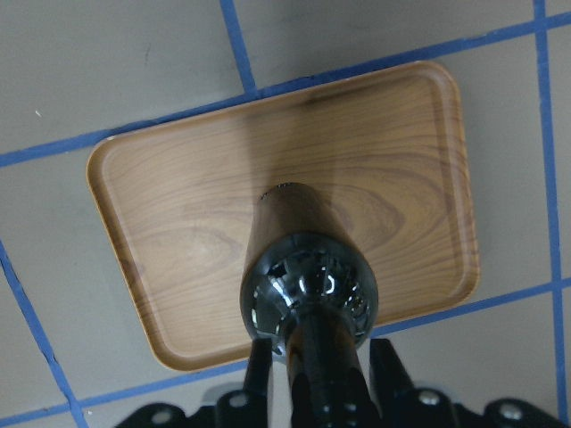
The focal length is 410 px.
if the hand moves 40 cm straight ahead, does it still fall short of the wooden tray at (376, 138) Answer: no
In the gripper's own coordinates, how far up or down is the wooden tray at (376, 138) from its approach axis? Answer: 10.0 cm up
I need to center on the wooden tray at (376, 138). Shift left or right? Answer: right
